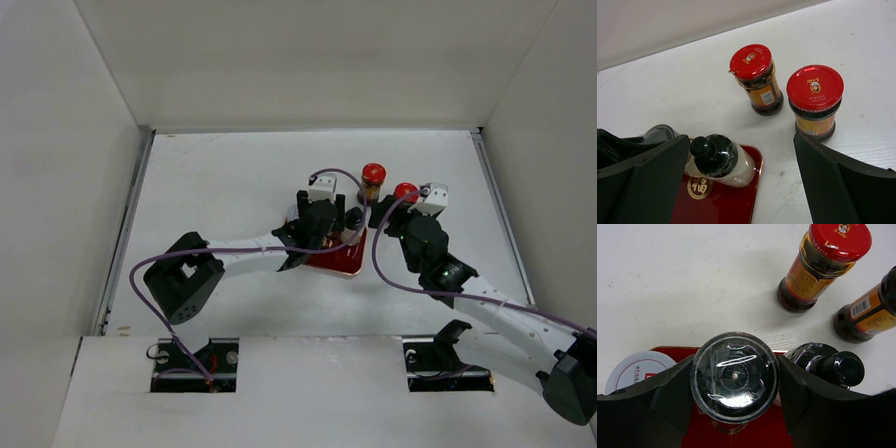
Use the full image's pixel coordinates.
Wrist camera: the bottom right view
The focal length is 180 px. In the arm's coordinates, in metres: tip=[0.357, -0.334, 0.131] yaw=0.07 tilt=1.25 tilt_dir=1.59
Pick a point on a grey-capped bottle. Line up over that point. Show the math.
Grey-capped bottle: at (733, 380)
Where the gripper would land: (737, 358)
Offset right in the picture ~ -0.005 m
Offset up in the picture ~ -0.021 m
Picture right, in the arm's axes = (cos(yaw), sin(yaw)) = (cos(0.07), sin(0.07)) = (0.998, 0.070)
Picture up, in the arm's axes = (-sin(yaw), cos(yaw)) = (-0.070, 0.998)
Move = offset right * picture right + offset up * picture up = -0.005 * (0.998, 0.070) + (-0.021) * (-0.070, 0.998) = (-0.004, -0.021) m
New position = tip + move = (0.357, -0.334) + (-0.004, -0.021) = (0.353, -0.355) m
Length of the move = sqrt((-0.004)**2 + (-0.021)**2) = 0.021 m
Lined up before the move (within 0.02 m)? 0.021 >= 0.02, so no
